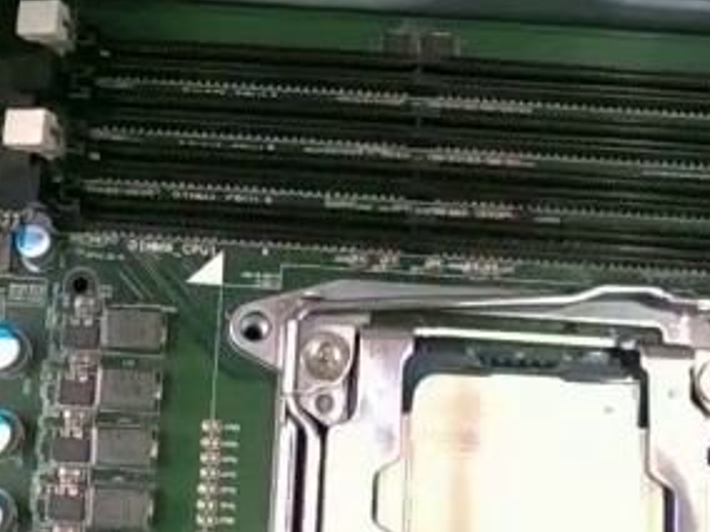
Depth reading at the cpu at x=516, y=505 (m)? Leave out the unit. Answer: 0.171
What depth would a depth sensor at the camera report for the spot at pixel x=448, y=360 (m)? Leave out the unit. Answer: 0.177
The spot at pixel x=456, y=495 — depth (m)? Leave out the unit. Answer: 0.170
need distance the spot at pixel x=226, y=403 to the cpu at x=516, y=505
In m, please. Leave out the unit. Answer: 0.052
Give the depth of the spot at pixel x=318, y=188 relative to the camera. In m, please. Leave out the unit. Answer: 0.185
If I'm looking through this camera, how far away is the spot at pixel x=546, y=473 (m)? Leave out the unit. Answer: 0.173
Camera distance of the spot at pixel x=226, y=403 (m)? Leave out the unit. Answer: 0.175
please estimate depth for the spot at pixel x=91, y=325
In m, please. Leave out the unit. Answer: 0.173
